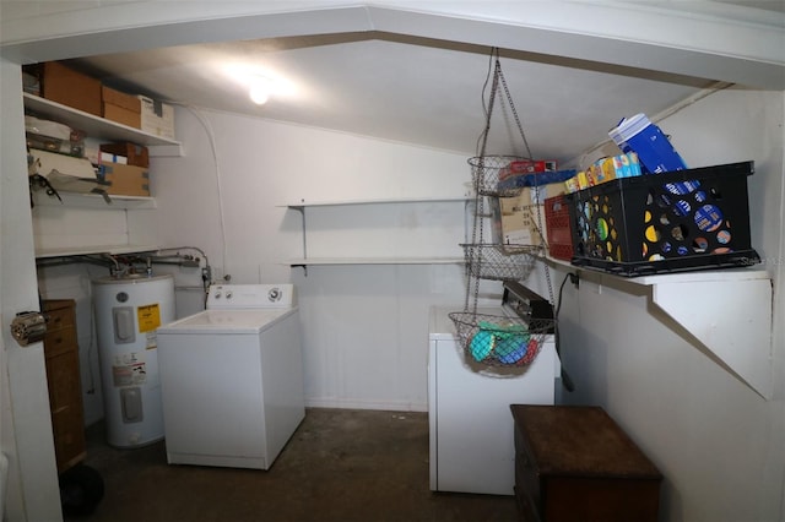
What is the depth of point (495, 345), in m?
1.354
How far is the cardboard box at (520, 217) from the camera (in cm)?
186.1
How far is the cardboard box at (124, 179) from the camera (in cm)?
264.8
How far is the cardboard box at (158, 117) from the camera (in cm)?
266.8
